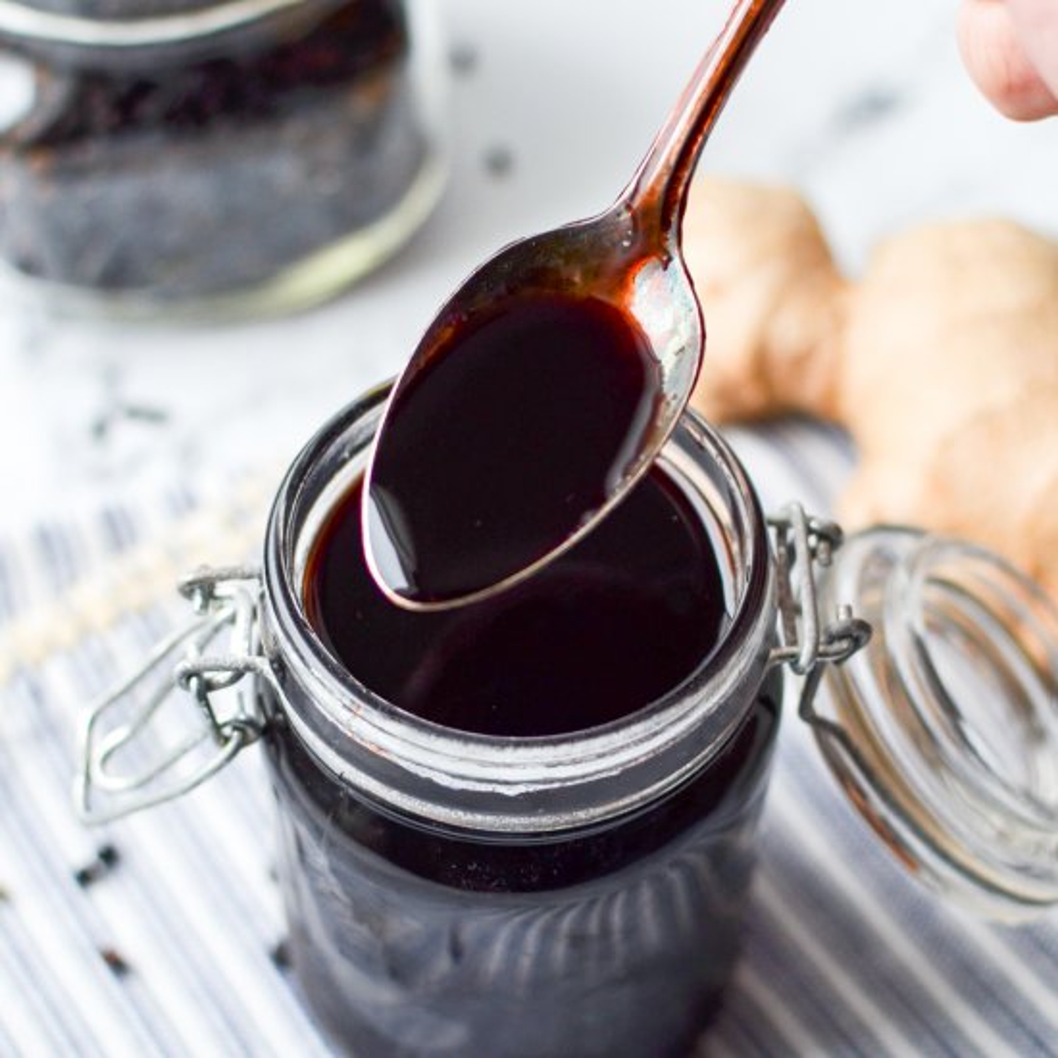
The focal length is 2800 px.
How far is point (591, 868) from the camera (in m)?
0.346
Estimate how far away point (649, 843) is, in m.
0.348
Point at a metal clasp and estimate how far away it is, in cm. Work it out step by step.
Pixel: (177, 680)
Edges: (97, 822), (258, 574)
Size in the image = √((258 - 97)² + (822 - 574)²) = 296 px
Actual size ≈ 4.0 cm
Depth = focal length · actual size / size in the image = 2800 · 4.0 / 296 = 37.8 cm
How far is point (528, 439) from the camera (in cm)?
35.3
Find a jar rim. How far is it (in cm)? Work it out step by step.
Pixel: (491, 758)
Edges: (268, 647), (753, 697)
Size in the image = √((753 - 268)² + (697 - 647)²) = 488 px
Actual size ≈ 5.8 cm
Depth = focal length · actual size / size in the image = 2800 · 5.8 / 488 = 33.3 cm
